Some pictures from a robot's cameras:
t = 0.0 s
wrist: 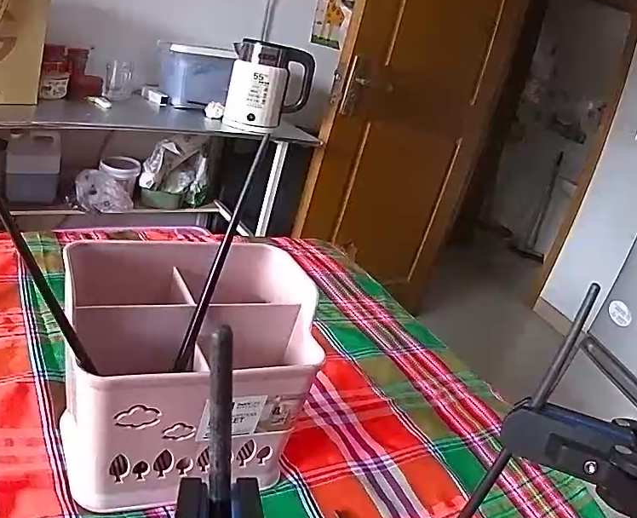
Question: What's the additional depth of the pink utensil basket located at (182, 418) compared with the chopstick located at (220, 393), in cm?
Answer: 15.4cm.

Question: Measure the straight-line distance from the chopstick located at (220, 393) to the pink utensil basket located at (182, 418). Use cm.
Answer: 17.2cm.

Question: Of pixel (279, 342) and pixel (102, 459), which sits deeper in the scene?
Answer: Pixel (279, 342).

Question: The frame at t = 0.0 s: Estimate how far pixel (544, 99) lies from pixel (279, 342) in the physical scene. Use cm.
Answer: 383.0cm.

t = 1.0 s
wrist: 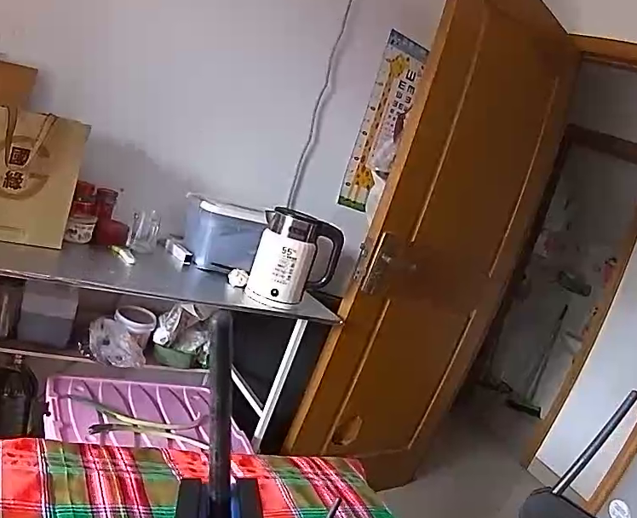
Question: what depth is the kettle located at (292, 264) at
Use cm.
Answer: 130.2cm.

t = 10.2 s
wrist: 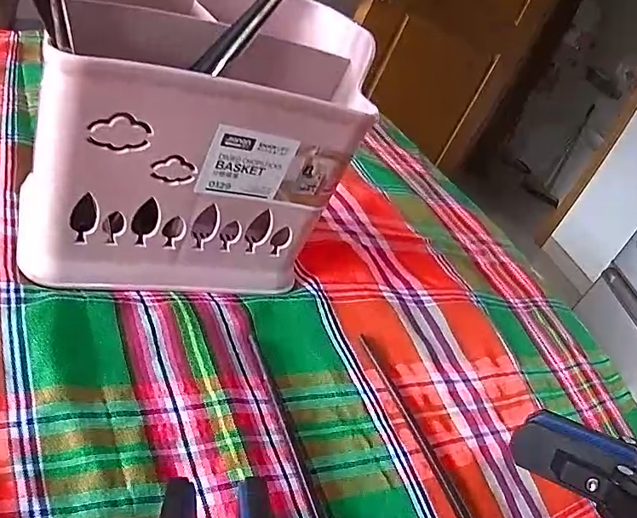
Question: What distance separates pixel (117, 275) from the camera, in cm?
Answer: 23.2cm.

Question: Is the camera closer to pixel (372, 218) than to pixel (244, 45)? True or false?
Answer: False.

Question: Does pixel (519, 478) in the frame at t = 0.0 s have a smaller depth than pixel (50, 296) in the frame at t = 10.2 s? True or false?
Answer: False.

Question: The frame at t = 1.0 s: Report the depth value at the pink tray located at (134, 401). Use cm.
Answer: 136.0cm.

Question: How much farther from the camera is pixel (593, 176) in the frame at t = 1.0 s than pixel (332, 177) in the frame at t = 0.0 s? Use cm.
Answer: 169.4cm.

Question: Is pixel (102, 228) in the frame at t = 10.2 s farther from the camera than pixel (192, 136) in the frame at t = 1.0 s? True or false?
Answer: False.

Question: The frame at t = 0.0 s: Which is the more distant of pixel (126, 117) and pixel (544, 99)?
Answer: Pixel (544, 99).

